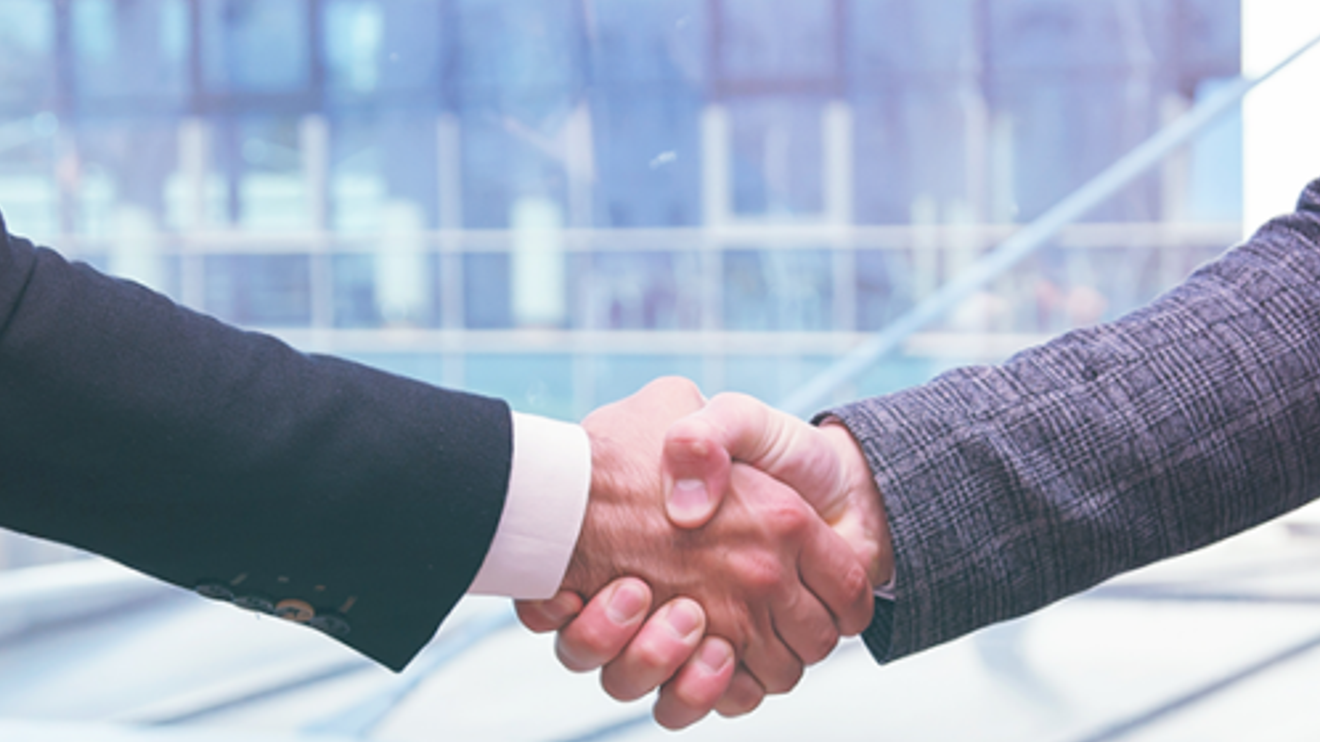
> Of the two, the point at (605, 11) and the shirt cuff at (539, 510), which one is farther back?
the point at (605, 11)
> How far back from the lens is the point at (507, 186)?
approx. 4.4 feet
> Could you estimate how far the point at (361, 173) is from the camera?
approx. 4.5 feet
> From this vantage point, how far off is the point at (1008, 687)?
approx. 4.4 feet
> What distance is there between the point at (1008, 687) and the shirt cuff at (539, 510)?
approx. 1.6 feet
